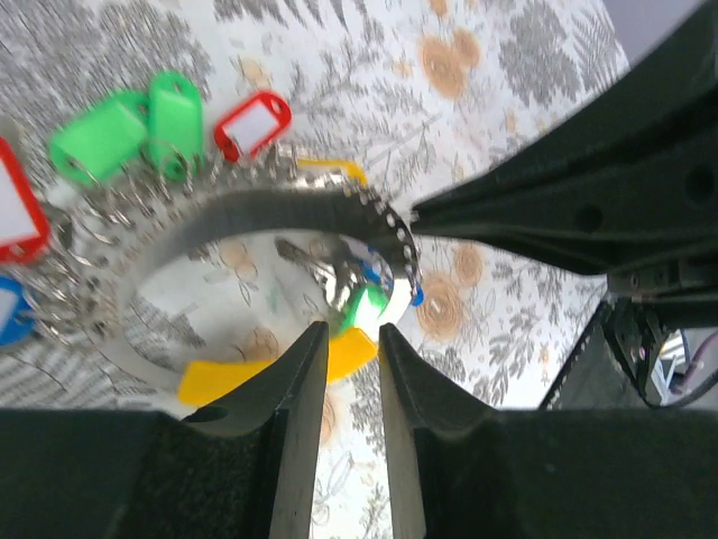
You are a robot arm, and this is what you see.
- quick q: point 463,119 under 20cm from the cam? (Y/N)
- N
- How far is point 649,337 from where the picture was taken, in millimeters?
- approximately 402mm
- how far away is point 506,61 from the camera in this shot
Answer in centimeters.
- approximately 36.2cm
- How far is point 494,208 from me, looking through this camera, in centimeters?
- approximately 15.1cm
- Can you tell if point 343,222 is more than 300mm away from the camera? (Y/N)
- N
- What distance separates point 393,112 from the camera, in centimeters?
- approximately 26.8cm
